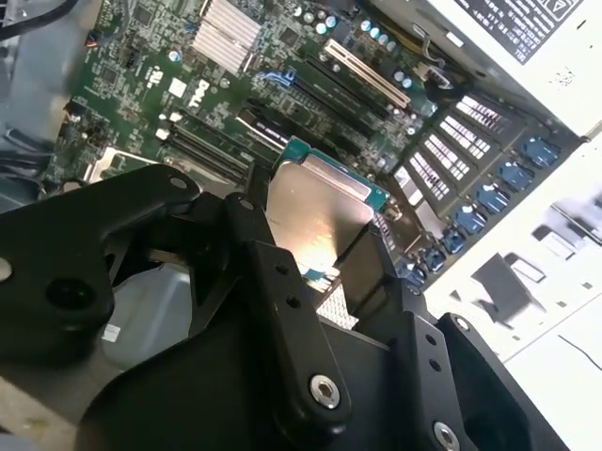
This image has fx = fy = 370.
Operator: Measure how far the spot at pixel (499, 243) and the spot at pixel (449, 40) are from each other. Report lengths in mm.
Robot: 129 millimeters
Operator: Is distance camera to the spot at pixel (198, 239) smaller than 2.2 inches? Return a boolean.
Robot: false
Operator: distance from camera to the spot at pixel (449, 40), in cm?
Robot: 21.9 centimeters
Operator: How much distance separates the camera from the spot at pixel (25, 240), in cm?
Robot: 6.6 centimeters
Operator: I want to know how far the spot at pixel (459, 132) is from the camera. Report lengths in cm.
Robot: 30.4 centimeters
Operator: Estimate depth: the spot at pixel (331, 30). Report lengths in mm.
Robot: 302 millimeters
